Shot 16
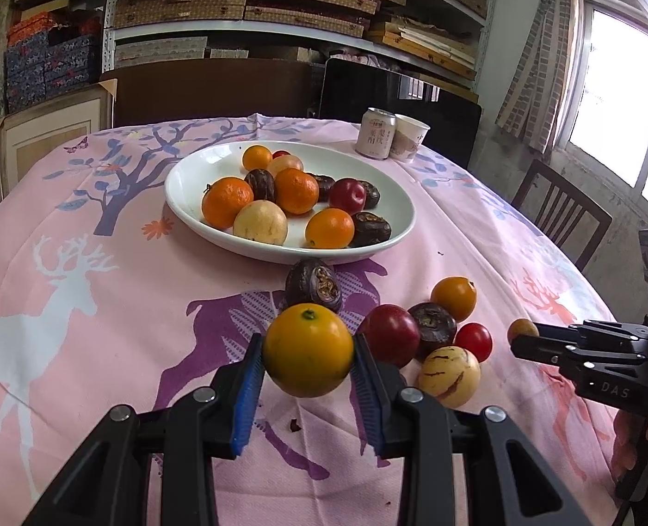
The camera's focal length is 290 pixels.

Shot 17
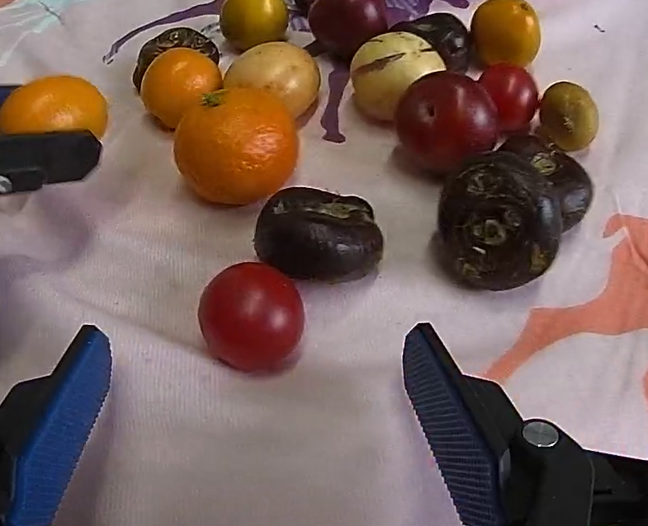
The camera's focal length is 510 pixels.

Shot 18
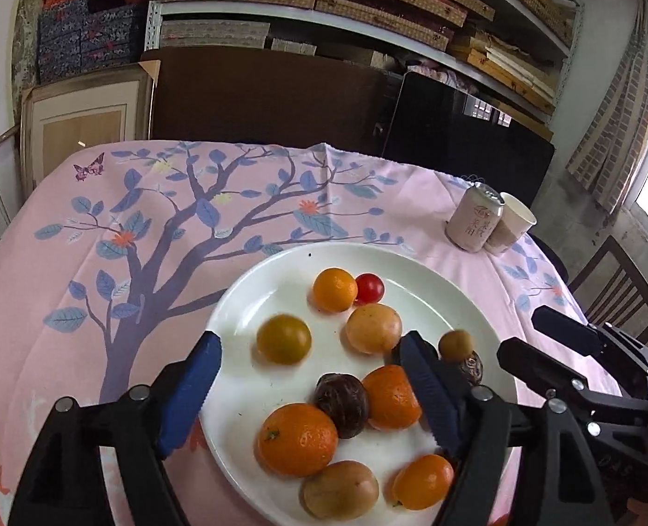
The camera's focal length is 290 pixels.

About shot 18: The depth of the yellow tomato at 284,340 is 181mm.
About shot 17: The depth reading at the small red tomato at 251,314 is 133mm.
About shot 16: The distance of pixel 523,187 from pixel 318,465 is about 1030mm.
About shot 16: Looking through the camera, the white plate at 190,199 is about 253mm away.
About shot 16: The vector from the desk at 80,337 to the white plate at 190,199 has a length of 168mm.
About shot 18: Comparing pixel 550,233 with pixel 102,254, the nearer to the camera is pixel 102,254.
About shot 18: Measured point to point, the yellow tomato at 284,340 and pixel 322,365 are 47mm apart.
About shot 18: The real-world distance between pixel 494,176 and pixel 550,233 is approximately 543mm.
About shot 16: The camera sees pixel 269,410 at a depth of 138mm.
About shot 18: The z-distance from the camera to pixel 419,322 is 260mm.
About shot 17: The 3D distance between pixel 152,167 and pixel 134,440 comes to 122mm.
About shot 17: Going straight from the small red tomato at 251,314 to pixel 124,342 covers 43mm.
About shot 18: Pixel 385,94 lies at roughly 936mm from the camera.
